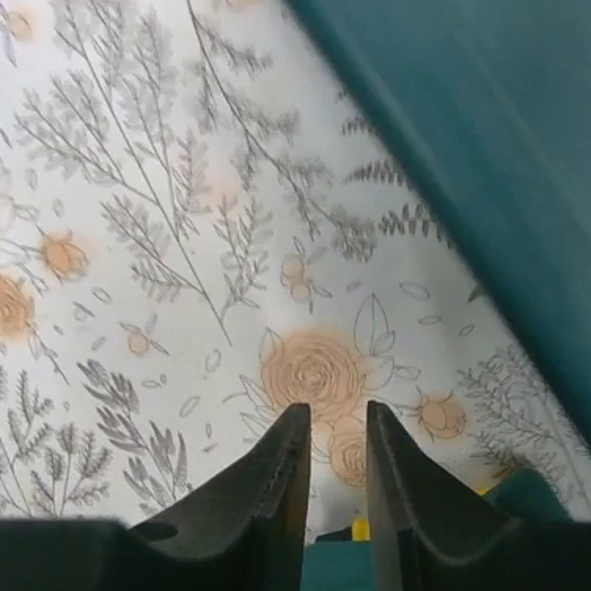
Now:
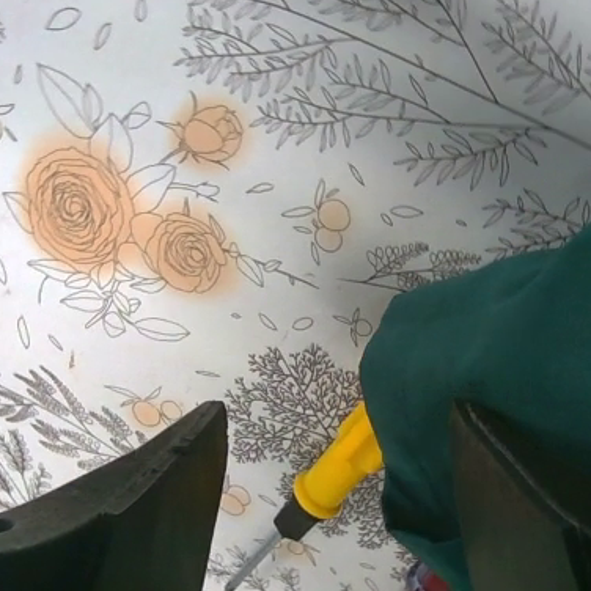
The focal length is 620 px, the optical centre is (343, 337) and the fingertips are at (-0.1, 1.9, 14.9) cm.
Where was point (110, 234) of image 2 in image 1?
[320, 410]
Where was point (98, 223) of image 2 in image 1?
[318, 398]
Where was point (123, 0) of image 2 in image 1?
[461, 316]
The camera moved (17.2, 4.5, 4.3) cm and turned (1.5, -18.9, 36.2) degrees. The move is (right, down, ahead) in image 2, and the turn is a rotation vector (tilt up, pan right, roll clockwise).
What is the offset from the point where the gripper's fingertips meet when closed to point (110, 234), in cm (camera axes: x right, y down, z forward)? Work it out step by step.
Same point in image 1: (320, 410)
Lens distortion: small
With the camera's turn undone = (320, 410) rotated by (-1.5, 18.9, -36.2) degrees = (573, 364)
Parallax in x = 573 - 110 = 463 px
Pixels from centre = 573 - 343 = 230 px
Depth = (focal length * move right - pixels from centre * move ahead) / parallax = (620 * 17.2 - 230 * 4.3) / 463 = (10664 - 989) / 463 = 9675 / 463 = 20.9 cm
Right of the camera = (x - centre x) * depth / focal length = (110 - 343) * 20.9 / 620 = -7.9 cm
Down from the camera = (y - centre y) * depth / focal length = (234 - 337) * 20.9 / 620 = -3.5 cm
Offset = (right, down, depth) - fingertips = (-7.9, -3.5, 20.9) - (-0.1, 1.9, 14.9) = (-7.8, -5.4, 6.0) cm
Would the fingertips close on that exact spot? no
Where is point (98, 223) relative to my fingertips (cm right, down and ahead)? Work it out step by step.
Same point in image 1: (318, 398)
Lens distortion: small
With the camera's turn undone = (318, 398) rotated by (-1.5, 18.9, -36.2) degrees = (563, 355)
Parallax in x = 563 - 98 = 465 px
Pixels from centre = 563 - 343 = 220 px
Depth = (focal length * move right - pixels from centre * move ahead) / parallax = (620 * 17.2 - 220 * 4.3) / 465 = (10664 - 946) / 465 = 9718 / 465 = 20.9 cm
Right of the camera = (x - centre x) * depth / focal length = (98 - 343) * 20.9 / 620 = -8.3 cm
Down from the camera = (y - centre y) * depth / focal length = (223 - 337) * 20.9 / 620 = -3.8 cm
Offset = (right, down, depth) - fingertips = (-8.3, -3.8, 20.9) - (-0.1, 1.9, 14.9) = (-8.2, -5.7, 6.0) cm
Would the fingertips close on that exact spot? no
